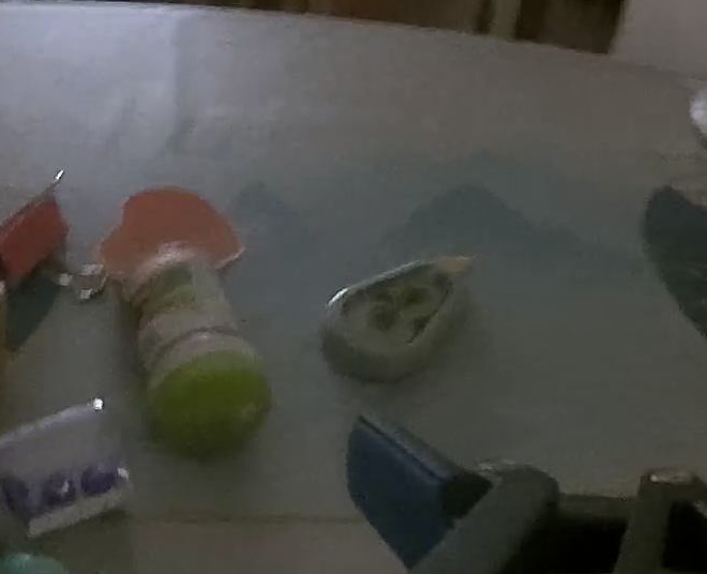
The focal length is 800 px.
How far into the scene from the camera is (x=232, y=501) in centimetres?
31.0

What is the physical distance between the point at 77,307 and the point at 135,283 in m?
0.047

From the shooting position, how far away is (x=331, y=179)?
48.8cm

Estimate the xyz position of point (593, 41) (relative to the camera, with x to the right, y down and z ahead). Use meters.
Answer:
(0.984, -0.926, 2.947)

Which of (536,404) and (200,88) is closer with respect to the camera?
(536,404)

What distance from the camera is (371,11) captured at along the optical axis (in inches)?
43.74

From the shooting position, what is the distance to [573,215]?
1.677 feet

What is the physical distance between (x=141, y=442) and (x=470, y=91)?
0.407 metres

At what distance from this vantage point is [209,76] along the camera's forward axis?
0.559 meters

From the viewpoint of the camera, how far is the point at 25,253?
369 millimetres

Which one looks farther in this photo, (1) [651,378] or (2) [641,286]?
(2) [641,286]

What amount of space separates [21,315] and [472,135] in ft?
1.120

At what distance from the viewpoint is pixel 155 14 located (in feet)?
2.034

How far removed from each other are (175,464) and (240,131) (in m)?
0.264

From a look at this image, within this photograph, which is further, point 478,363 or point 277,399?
point 478,363

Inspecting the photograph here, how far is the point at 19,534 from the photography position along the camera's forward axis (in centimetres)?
27.3

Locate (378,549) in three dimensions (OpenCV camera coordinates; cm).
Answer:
(1.3, 10.4, 30.7)

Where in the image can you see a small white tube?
(44,476)
